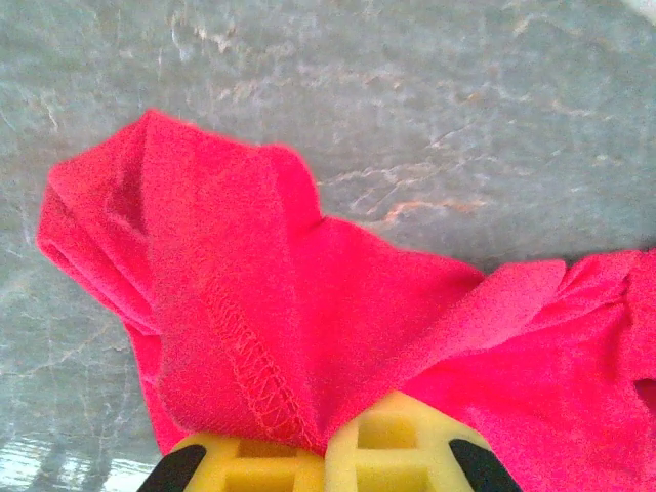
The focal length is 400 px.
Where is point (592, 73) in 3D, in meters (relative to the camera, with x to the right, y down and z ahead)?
(0.244, -0.157, 0.361)

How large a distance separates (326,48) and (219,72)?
77 millimetres

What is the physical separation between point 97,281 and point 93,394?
77 millimetres

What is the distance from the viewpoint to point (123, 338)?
9.44 inches

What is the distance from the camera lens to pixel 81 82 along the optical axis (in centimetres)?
23.3

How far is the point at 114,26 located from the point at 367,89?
0.166 m

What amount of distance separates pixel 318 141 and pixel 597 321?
272mm

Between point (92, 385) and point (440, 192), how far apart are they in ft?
0.878

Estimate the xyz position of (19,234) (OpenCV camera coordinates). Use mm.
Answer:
(-169, -7, 223)

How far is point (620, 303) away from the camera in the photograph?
340mm

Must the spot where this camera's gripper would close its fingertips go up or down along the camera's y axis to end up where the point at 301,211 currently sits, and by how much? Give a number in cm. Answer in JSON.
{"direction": "up", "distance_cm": 5.8}

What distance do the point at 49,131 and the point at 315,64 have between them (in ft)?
0.557

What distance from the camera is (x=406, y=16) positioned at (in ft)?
0.986

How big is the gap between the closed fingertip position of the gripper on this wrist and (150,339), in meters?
0.170

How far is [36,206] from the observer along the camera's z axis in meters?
0.226

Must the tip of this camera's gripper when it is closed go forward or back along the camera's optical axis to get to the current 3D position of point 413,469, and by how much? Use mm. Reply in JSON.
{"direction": "back", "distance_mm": 35}

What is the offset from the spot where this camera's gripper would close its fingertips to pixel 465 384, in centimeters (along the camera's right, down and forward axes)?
(10.2, 6.5, 19.8)

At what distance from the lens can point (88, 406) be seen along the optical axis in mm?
234

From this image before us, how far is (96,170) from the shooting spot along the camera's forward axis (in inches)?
8.61

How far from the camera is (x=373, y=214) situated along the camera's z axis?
11.48 inches

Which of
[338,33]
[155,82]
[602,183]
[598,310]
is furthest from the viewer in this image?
[602,183]

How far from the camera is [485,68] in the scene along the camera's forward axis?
32.3 cm

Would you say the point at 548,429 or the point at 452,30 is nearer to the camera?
the point at 548,429

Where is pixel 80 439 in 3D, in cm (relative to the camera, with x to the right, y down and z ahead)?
(-14.1, 11.2, 23.2)

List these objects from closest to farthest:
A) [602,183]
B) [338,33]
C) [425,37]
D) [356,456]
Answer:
[356,456] → [338,33] → [425,37] → [602,183]

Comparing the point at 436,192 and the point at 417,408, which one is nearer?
the point at 417,408

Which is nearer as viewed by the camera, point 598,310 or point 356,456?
point 356,456
